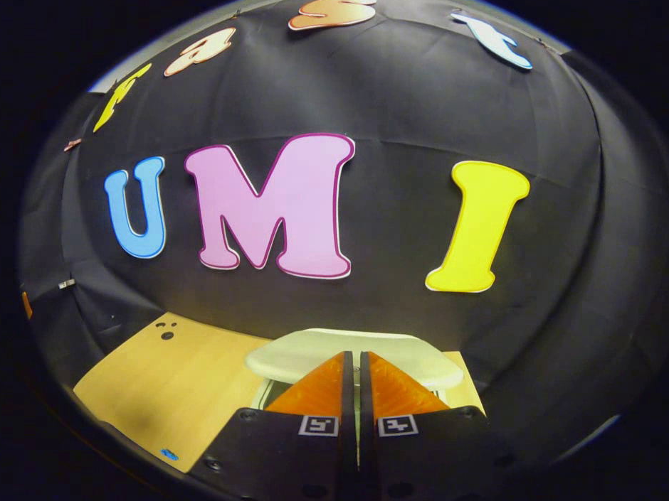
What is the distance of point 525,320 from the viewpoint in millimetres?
413

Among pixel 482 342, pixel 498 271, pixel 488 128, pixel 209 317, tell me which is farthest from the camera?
pixel 209 317

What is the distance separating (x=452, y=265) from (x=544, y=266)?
24.7 cm

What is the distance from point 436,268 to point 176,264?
614mm

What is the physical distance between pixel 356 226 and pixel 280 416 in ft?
1.125

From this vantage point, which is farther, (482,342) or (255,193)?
(482,342)

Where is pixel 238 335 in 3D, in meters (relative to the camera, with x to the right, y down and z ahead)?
(-0.322, 0.311, 0.653)

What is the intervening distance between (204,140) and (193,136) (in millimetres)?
38

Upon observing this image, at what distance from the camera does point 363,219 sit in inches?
14.66

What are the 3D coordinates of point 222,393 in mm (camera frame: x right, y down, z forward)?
(-303, 410, 424)

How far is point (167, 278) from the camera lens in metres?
0.531

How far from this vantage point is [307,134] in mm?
325

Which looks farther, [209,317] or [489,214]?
[209,317]

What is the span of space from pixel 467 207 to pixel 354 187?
19.1 cm

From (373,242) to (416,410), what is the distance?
333 millimetres

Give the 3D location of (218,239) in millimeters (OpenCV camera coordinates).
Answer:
(-242, -27, 430)

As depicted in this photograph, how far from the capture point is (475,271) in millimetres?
378

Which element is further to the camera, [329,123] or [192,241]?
[192,241]

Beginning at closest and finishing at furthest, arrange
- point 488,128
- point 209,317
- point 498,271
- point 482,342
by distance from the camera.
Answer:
point 488,128, point 498,271, point 482,342, point 209,317

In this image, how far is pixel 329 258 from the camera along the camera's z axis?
41.2cm

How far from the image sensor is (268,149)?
1.127 feet

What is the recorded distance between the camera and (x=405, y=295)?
0.433 metres

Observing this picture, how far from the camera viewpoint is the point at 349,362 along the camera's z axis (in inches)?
5.03
